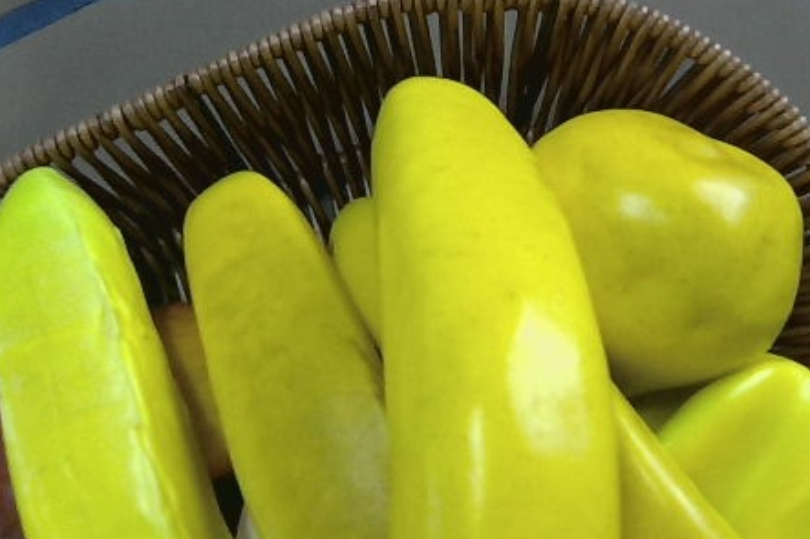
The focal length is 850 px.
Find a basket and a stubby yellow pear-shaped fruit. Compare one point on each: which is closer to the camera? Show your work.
Basket: at (286, 106), depth ≈ 25.1 cm
Stubby yellow pear-shaped fruit: at (688, 231), depth ≈ 19.5 cm
Depths: 19.5 < 25.1
Closer: stubby yellow pear-shaped fruit
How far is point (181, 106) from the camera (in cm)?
24.0
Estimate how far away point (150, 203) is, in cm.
26.3
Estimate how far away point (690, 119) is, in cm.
24.3
